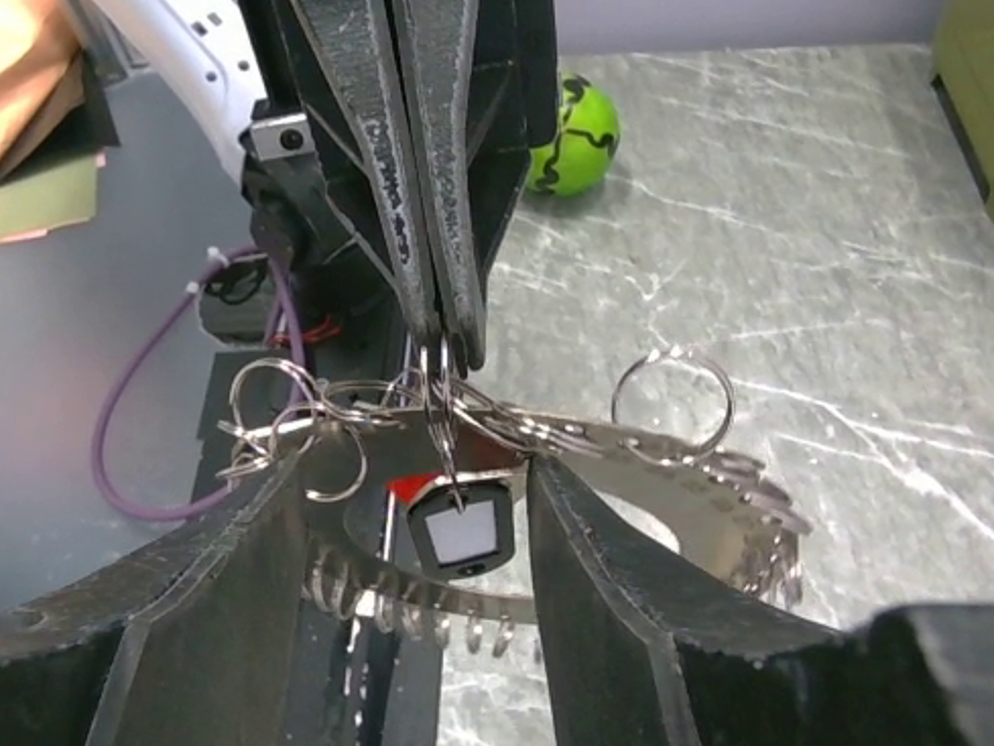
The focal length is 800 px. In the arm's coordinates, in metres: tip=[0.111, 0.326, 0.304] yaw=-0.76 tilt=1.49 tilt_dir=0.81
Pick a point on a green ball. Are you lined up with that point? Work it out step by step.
Green ball: pixel (570, 167)
Where the gripper would land if it went straight down: (423, 506)
Offset right in the image ≈ 0.065 m
Offset up in the image ≈ 0.351 m
Image right, in the arm's axes = (cos(yaw), sin(yaw)) = (cos(-0.76), sin(-0.76)) = (0.725, -0.689)
Image up, in the arm's axes = (-sin(yaw), cos(yaw)) = (0.689, 0.725)
Move = offset right * image right + offset up * image up = 0.065 * (0.725, -0.689) + 0.351 * (0.689, 0.725) = (0.289, 0.210) m
Goal = tip + move = (0.111, 0.326) + (0.289, 0.210) = (0.400, 0.536) m
Distance to move = sqrt(0.289^2 + 0.210^2) = 0.357 m
Lined up (within 0.02 m)? 0.357 >= 0.02, so no
